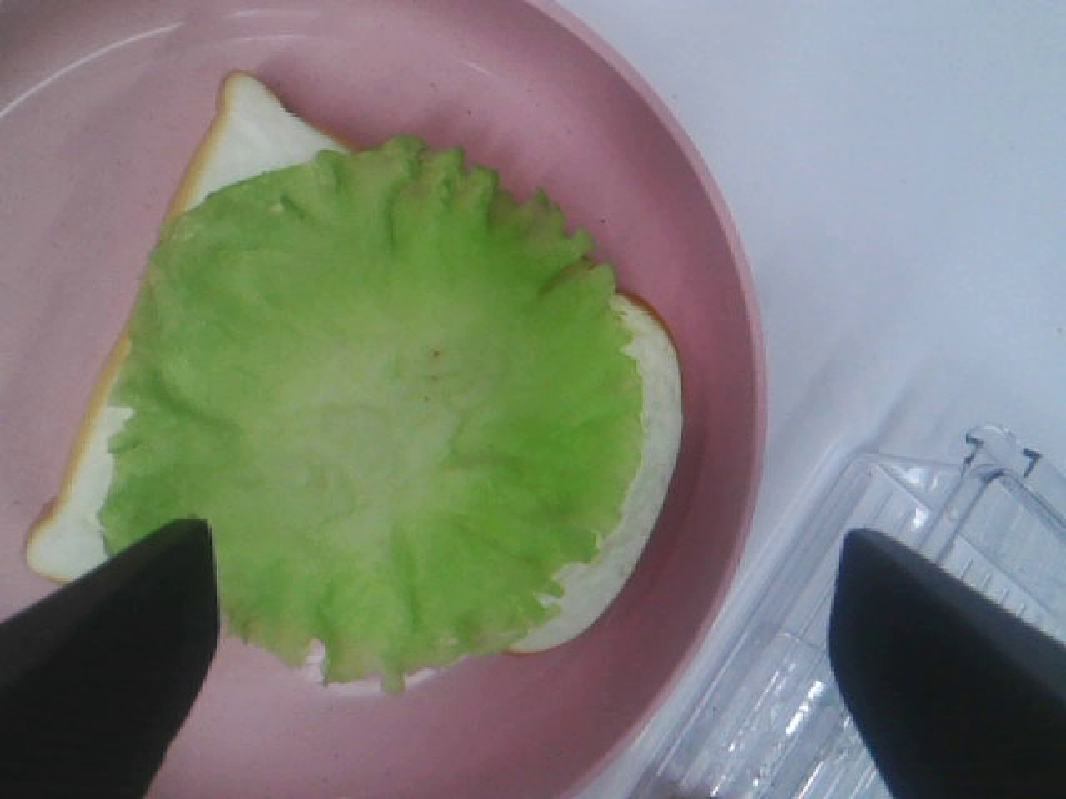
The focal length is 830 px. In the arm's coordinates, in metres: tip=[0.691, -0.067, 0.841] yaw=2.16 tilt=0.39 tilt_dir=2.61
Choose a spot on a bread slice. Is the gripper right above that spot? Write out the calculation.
Bread slice: pixel (254, 137)
Where the gripper would land: (419, 454)
Error right in the picture ≈ -0.030 m
Error up in the picture ≈ 0.067 m
Picture right, in the arm's axes = (cos(yaw), sin(yaw)) = (cos(2.16), sin(2.16)) = (-0.556, 0.831)
Picture up, in the arm's axes = (-sin(yaw), cos(yaw)) = (-0.831, -0.556)
Move = error right × picture right + error up × picture up = -0.030 × (-0.556, 0.831) + 0.067 × (-0.831, -0.556) = (-0.039, -0.062) m
New position = tip + move = (0.691, -0.067) + (-0.039, -0.062) = (0.652, -0.129) m
Length of the move = √((-0.039)² + (-0.062)²) = 0.073 m
Lined up (within 0.02 m)? 0.073 ≥ 0.02, so no
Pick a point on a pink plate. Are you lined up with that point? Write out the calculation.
Pink plate: pixel (109, 82)
Where the gripper would land: (419, 454)
Error right in the picture ≈ -0.056 m
Error up in the picture ≈ 0.077 m
Picture right, in the arm's axes = (cos(yaw), sin(yaw)) = (cos(2.16), sin(2.16)) = (-0.556, 0.831)
Picture up, in the arm's axes = (-sin(yaw), cos(yaw)) = (-0.831, -0.556)
Move = error right × picture right + error up × picture up = -0.056 × (-0.556, 0.831) + 0.077 × (-0.831, -0.556) = (-0.033, -0.089) m
New position = tip + move = (0.691, -0.067) + (-0.033, -0.089) = (0.658, -0.156) m
Length of the move = √((-0.033)² + (-0.089)²) = 0.095 m
Lined up (within 0.02 m)? 0.095 ≥ 0.02, so no
